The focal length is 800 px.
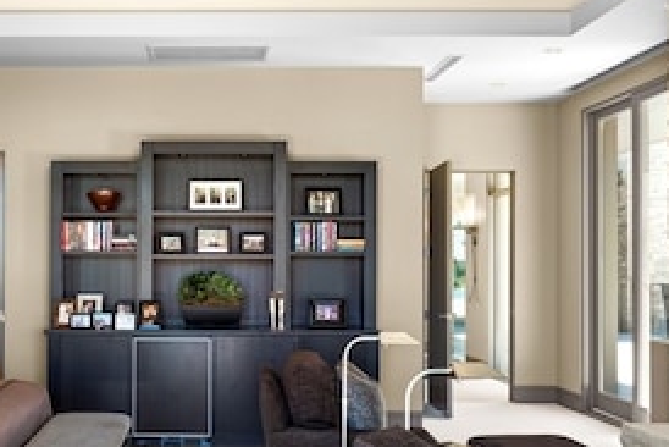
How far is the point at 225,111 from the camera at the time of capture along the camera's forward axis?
249 inches

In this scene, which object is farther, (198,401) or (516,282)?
(516,282)

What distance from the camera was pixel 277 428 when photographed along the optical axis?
388cm

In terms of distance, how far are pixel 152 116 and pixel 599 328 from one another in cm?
428

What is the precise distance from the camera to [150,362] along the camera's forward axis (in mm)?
5695

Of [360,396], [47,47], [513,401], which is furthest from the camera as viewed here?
[513,401]

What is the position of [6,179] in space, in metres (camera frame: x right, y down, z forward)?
(-2.59, -0.35, 6.03)

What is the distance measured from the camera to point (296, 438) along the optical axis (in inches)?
149

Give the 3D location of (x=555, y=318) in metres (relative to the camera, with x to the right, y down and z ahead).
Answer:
(2.05, 0.92, 7.98)

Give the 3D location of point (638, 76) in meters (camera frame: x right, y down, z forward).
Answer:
(2.32, -1.13, 6.76)

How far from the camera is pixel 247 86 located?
6.36m

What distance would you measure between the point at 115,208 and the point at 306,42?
1937 mm

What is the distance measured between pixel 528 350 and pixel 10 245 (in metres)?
4.86

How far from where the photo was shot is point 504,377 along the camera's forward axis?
9.39 metres

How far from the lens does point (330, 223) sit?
6.32 meters

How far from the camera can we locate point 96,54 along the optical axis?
5776mm

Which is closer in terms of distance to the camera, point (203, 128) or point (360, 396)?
point (360, 396)

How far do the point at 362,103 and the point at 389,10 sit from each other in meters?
1.00

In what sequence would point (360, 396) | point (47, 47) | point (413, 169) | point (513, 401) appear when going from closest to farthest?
point (360, 396) → point (47, 47) → point (413, 169) → point (513, 401)

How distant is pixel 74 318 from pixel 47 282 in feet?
1.53

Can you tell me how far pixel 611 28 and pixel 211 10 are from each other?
2.65 m

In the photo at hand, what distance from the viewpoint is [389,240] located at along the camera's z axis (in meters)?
6.49

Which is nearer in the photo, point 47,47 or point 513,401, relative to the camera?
point 47,47
